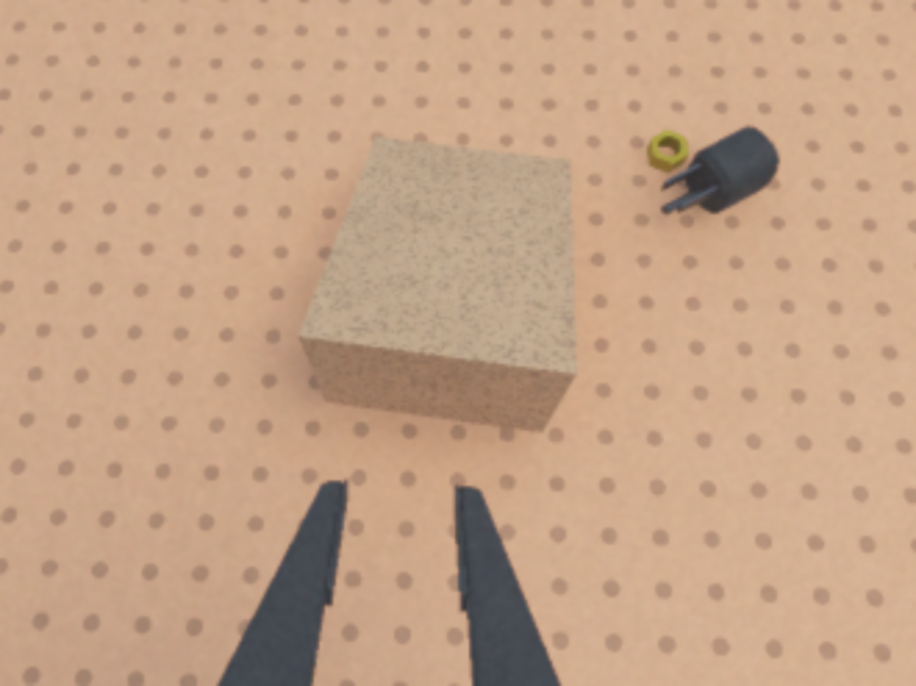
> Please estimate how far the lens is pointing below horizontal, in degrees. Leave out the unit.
69
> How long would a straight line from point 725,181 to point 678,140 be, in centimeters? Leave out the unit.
4
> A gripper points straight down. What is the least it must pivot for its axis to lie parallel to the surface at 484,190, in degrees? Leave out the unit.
60
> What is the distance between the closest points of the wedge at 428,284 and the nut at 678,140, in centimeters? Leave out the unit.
4
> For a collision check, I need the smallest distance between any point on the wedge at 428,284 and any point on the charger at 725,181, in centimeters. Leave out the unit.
4
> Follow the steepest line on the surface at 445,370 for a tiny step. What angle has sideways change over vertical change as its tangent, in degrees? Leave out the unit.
1
